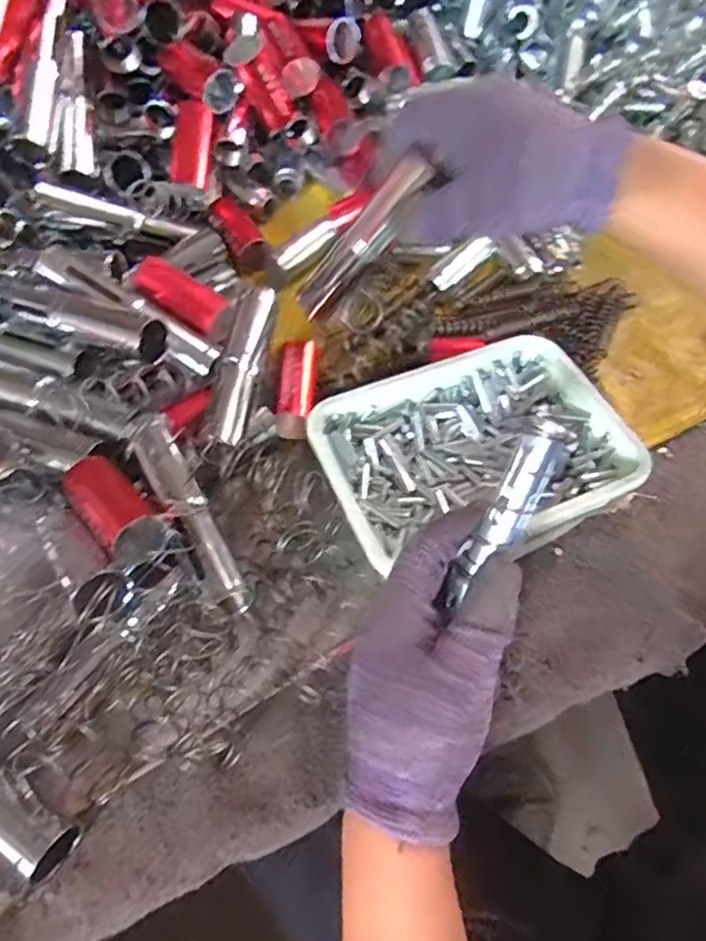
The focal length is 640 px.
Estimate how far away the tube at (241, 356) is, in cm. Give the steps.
Edge pixels: (262, 286), (221, 445)
Physical span ≈ 10.2 cm
Span in pixels = sqrt((262 - 221)^2 + (445 - 286)^2) = 164 px
Distance = focal length * physical span / span in pixels = 640 * 10.2 / 164 = 39.8 cm
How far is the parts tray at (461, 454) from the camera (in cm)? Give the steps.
Edge pixels: (339, 506), (619, 415)
Physical span ≈ 18.0 cm
Span in pixels = sqrt((619 - 339)^2 + (506 - 415)^2) = 294 px
Distance = focal length * physical span / span in pixels = 640 * 18.0 / 294 = 39.2 cm
